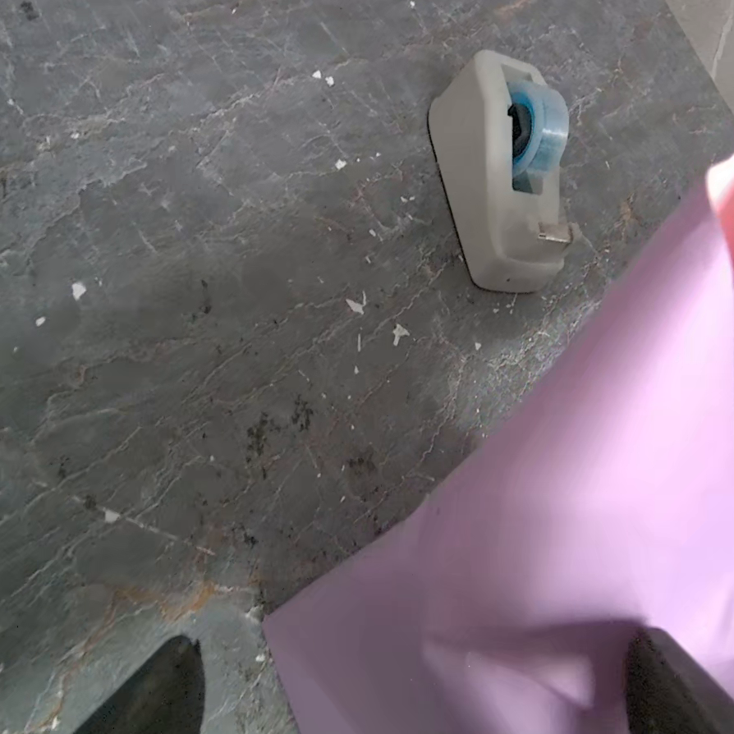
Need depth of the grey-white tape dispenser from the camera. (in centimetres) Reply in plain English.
About 28.9 centimetres.
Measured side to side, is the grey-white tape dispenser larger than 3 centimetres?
yes
